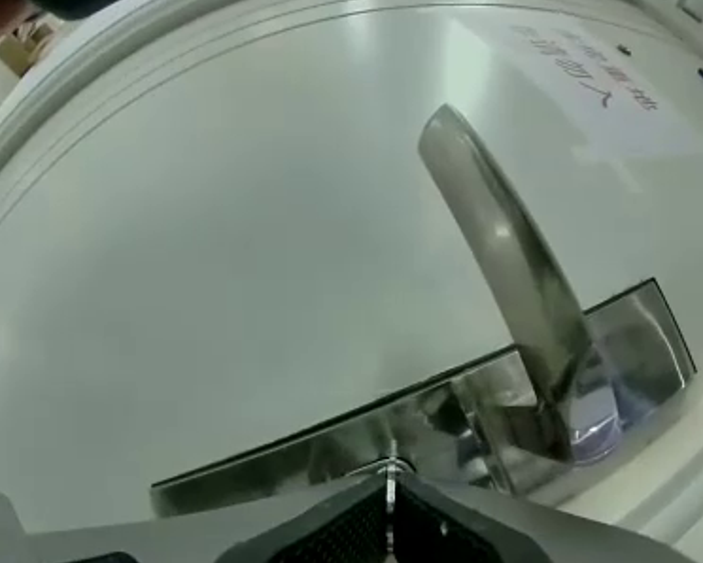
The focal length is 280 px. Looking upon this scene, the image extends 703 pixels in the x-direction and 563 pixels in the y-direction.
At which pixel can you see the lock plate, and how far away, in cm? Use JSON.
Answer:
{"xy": [324, 446], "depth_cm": 11.4}

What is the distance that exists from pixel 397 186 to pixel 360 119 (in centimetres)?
7.7

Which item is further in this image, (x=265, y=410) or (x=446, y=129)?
(x=265, y=410)

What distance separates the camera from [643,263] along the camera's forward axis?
134mm

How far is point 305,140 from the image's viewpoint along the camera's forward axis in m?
0.214

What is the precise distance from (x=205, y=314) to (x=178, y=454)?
0.265 ft

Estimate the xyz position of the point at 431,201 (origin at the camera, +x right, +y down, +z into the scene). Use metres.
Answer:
(0.049, -0.051, 0.174)

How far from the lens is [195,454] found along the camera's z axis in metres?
0.125

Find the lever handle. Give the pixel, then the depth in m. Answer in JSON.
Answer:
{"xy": [501, 261], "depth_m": 0.086}

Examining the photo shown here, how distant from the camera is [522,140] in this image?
189 millimetres

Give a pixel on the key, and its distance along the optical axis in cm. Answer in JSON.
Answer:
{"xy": [390, 486], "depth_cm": 8.4}

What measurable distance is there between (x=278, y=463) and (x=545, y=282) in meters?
0.132

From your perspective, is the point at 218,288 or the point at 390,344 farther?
the point at 218,288

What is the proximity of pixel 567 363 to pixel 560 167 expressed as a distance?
6.99 inches

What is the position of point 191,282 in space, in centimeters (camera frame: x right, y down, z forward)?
(-10.2, -0.2, 17.5)

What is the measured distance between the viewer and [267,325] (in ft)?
0.501

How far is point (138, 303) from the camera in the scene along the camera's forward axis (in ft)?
0.577

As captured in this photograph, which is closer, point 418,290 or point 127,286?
point 418,290

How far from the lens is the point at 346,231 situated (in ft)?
0.564

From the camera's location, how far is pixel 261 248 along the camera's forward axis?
0.176m
